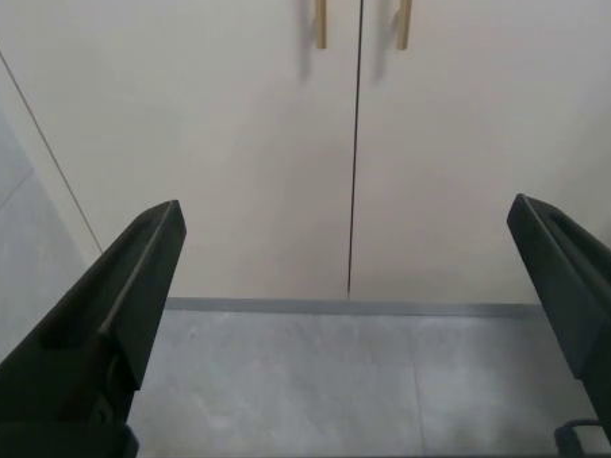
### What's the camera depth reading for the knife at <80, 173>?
I can't tell, because I don't see any knife.

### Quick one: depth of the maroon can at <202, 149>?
The camera can't see the maroon can from here.

